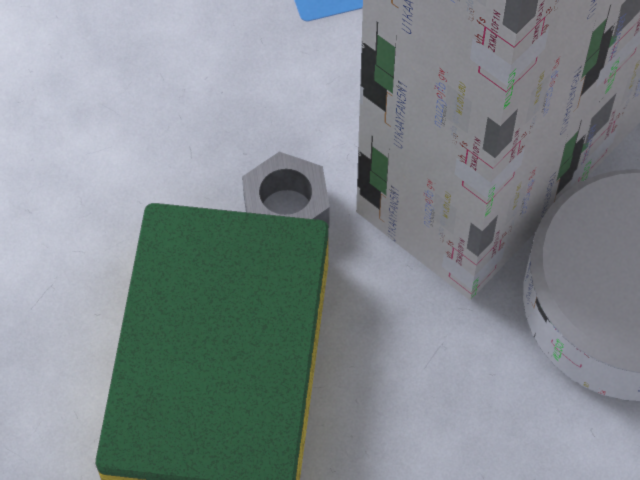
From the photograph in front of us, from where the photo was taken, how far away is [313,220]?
620 mm

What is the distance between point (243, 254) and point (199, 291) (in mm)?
22

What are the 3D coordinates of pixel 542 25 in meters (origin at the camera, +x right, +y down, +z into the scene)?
(0.067, -0.065, 0.496)

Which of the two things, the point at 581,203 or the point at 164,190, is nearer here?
the point at 581,203

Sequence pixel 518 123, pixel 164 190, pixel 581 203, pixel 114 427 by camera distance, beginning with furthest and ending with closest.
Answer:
1. pixel 164 190
2. pixel 581 203
3. pixel 114 427
4. pixel 518 123

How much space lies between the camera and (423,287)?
64.2 cm

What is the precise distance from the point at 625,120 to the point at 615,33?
9.5 centimetres

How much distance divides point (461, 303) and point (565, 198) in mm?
58

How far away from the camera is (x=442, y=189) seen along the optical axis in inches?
23.16

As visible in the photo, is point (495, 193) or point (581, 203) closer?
point (495, 193)

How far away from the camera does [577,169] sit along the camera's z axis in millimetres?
643

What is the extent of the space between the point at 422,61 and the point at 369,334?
0.14 metres

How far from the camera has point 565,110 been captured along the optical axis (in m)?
0.58

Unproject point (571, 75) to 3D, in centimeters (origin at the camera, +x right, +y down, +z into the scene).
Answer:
(8.5, -5.5, 55.5)

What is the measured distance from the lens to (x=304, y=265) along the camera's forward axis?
0.61 meters

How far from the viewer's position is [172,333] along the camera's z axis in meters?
0.60

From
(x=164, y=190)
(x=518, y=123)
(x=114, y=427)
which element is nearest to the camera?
(x=518, y=123)

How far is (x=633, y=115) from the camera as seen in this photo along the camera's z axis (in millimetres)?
661

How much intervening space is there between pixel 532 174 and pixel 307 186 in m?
0.10

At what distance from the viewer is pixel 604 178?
2.049 ft

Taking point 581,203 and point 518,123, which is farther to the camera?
point 581,203

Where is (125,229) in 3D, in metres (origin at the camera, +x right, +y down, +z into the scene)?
(-0.077, -0.004, 0.655)

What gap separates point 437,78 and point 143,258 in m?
0.14
